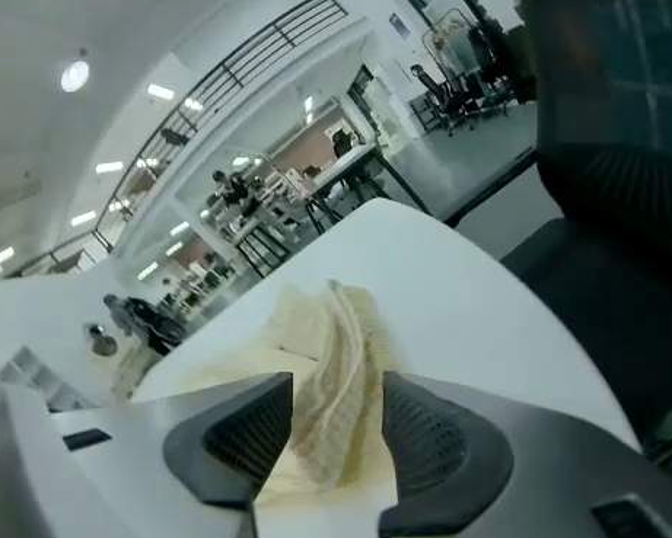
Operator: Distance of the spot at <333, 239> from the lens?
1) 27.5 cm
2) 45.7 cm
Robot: 2) 45.7 cm
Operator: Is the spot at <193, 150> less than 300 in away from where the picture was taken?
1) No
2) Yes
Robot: 2) Yes
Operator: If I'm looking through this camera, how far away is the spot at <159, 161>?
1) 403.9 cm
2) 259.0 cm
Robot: 1) 403.9 cm
